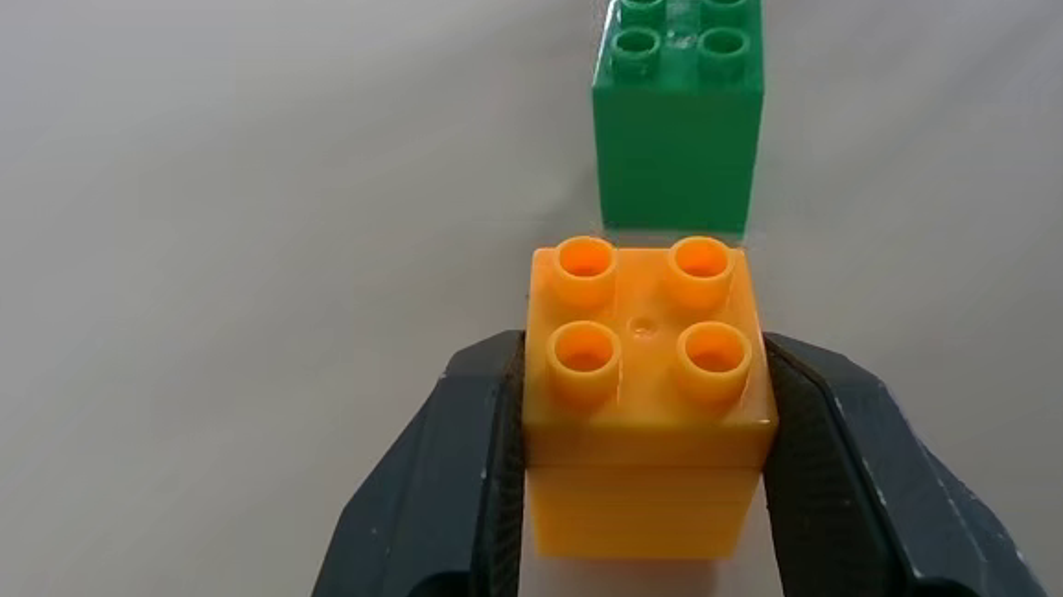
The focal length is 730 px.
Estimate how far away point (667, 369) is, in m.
0.090
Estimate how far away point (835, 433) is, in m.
0.072
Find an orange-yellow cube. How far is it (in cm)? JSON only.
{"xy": [649, 397], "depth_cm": 8.7}
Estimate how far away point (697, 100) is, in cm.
13.8
